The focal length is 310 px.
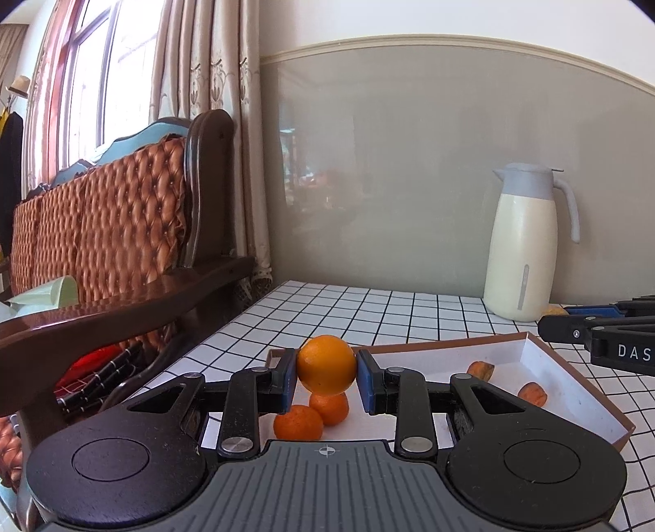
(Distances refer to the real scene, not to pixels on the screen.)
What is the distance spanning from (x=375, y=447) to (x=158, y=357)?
0.55 m

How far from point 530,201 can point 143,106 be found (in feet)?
4.20

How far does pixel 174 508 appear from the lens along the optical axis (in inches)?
1.52

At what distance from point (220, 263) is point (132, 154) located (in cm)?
38.9

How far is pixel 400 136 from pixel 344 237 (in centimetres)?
25.4

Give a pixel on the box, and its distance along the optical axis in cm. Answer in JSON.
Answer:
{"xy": [573, 403], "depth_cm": 23.5}

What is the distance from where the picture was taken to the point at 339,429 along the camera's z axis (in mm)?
268

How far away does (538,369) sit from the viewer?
0.31m

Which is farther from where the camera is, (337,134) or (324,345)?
(337,134)

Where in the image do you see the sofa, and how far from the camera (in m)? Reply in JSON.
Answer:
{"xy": [102, 228], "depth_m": 0.641}

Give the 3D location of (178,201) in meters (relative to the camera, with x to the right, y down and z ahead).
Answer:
(-0.300, -0.164, 0.551)

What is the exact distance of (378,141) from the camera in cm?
59.2

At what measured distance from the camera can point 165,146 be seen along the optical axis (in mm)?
565

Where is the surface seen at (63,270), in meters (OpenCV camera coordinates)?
(-0.865, -0.040, 0.728)

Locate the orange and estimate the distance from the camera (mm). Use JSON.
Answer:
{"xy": [326, 364], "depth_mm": 135}

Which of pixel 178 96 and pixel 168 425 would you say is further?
pixel 178 96

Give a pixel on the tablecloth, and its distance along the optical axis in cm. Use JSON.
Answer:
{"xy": [368, 311], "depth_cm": 53.6}

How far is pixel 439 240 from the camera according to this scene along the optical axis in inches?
23.95

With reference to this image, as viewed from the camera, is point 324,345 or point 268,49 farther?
point 268,49

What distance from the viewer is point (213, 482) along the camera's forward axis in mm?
47

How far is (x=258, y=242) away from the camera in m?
0.70
